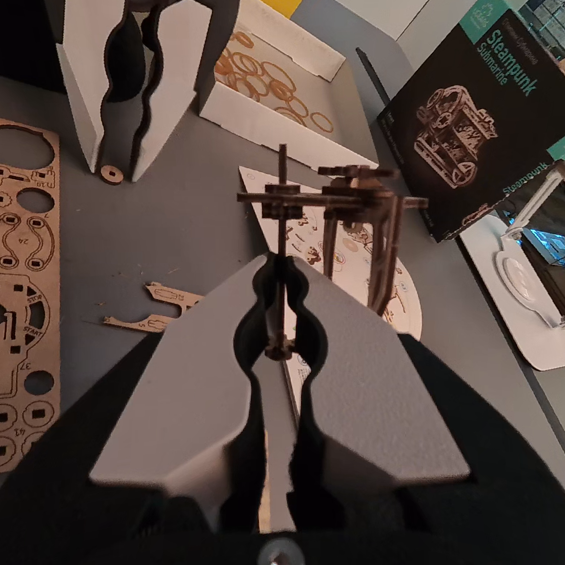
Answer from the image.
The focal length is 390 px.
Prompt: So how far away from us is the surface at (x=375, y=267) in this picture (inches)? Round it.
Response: About 5 in.

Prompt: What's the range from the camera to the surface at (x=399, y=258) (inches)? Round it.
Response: About 15 in.

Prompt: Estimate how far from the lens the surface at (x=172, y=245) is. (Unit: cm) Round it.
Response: About 24 cm.

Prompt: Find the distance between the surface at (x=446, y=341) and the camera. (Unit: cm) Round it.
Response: About 35 cm.

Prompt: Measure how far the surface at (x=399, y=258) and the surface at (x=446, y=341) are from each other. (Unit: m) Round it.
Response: About 0.09 m.

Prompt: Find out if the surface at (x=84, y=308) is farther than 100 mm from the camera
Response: Yep.

